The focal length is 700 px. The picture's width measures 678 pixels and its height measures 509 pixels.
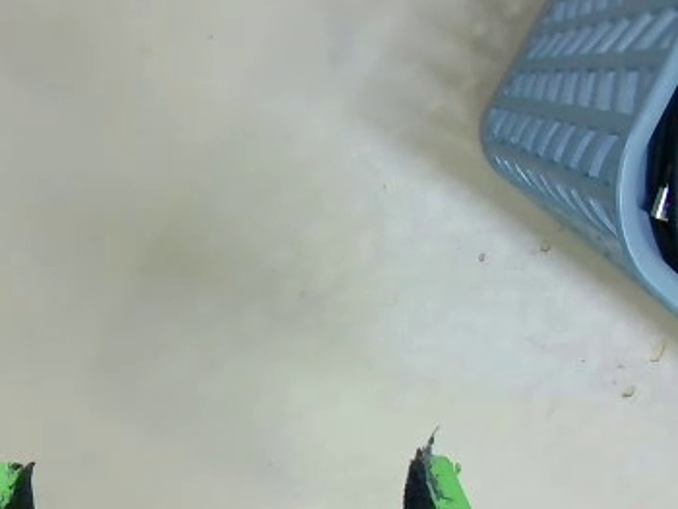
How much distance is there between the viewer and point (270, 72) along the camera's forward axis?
9.45 inches

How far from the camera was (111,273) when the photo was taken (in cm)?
25.0

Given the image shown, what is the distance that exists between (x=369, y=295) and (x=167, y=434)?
98 millimetres

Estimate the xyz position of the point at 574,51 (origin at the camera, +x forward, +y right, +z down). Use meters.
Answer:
(0.194, 0.071, -0.060)

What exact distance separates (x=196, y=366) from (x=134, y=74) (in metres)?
0.113

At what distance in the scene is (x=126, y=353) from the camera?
25.9cm

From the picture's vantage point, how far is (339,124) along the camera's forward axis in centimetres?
24.8

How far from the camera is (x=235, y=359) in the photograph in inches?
10.42

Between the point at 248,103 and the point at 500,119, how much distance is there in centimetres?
8.8

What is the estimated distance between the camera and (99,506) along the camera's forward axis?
0.275m

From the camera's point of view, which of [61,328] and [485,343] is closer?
[61,328]

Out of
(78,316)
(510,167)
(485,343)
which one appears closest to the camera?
(510,167)

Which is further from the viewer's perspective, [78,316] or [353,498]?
[353,498]

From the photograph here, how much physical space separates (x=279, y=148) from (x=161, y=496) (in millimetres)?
153

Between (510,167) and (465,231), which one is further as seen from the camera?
(465,231)

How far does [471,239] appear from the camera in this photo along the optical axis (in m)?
0.264

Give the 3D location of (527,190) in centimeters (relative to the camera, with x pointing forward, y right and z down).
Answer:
(24.4, 6.8, -2.3)

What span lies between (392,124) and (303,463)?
0.459 ft

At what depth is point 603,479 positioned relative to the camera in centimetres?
30.2

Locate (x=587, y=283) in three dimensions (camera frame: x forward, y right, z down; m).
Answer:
(0.276, 0.103, 0.011)

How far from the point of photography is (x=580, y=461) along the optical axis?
297mm

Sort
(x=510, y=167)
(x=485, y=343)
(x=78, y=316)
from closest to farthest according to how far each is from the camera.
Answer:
(x=510, y=167)
(x=78, y=316)
(x=485, y=343)

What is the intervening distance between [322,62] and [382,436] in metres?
0.149
